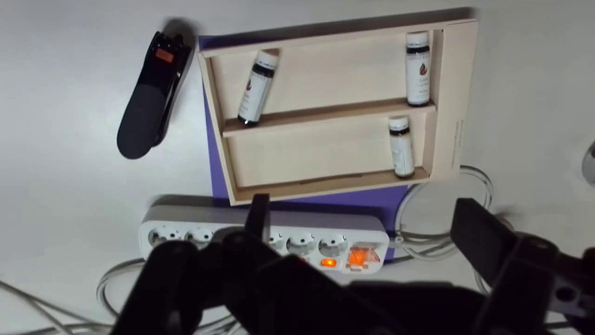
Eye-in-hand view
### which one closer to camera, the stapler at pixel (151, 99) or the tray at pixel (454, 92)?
stapler

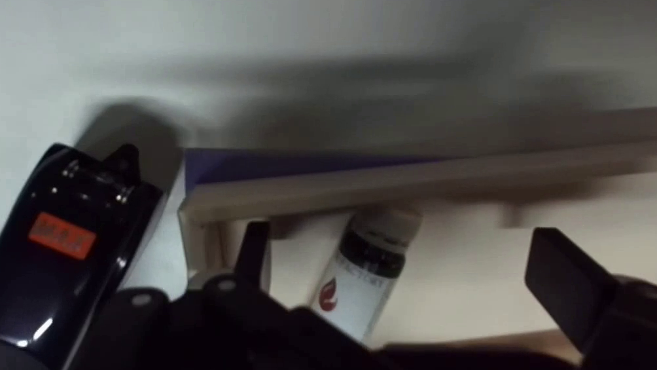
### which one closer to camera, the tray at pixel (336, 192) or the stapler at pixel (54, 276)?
stapler

